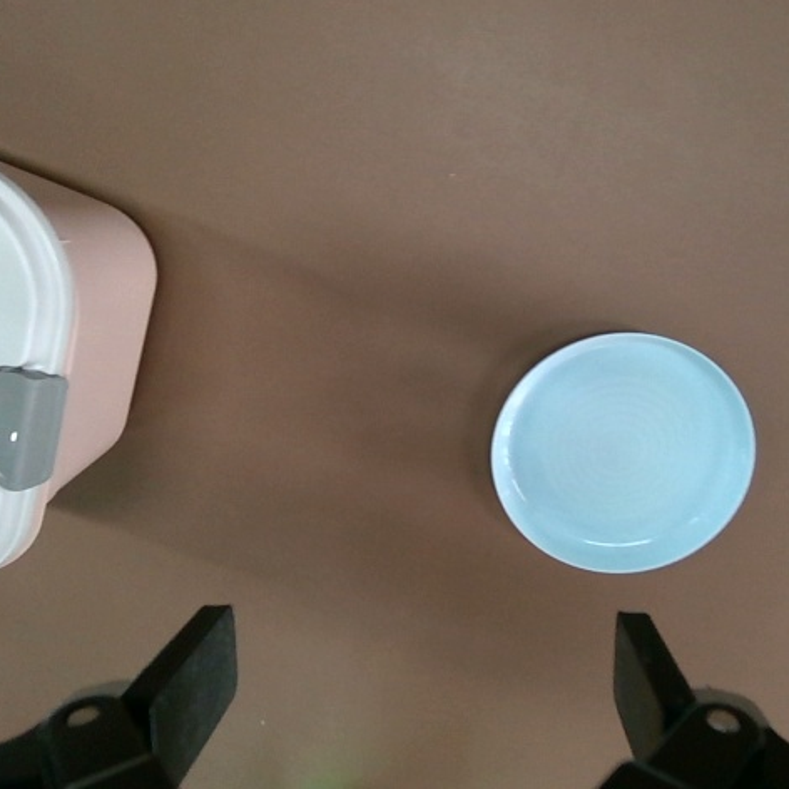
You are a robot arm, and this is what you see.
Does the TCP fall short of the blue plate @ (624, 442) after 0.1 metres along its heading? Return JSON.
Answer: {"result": true}
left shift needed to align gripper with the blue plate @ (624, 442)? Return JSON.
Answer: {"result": false}
